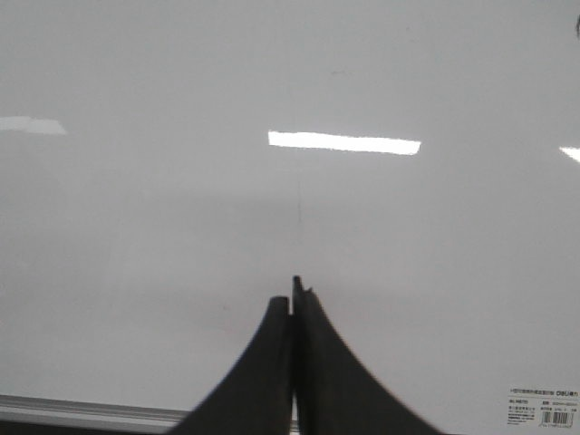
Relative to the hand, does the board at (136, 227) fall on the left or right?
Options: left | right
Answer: left
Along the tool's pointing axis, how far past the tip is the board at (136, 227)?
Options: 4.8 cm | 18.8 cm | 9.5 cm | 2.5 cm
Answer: 18.8 cm
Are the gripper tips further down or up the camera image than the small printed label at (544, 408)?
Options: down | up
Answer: up
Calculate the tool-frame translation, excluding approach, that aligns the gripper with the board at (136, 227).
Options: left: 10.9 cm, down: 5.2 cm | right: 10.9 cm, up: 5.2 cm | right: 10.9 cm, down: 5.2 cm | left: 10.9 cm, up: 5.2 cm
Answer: left: 10.9 cm, down: 5.2 cm
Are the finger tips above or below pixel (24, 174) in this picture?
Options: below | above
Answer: below
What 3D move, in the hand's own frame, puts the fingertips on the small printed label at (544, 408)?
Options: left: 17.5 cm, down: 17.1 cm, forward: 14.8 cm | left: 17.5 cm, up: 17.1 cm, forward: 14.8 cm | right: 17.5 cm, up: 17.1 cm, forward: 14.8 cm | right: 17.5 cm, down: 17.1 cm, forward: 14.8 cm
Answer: right: 17.5 cm, down: 17.1 cm, forward: 14.8 cm
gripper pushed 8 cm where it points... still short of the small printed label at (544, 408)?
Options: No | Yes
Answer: Yes
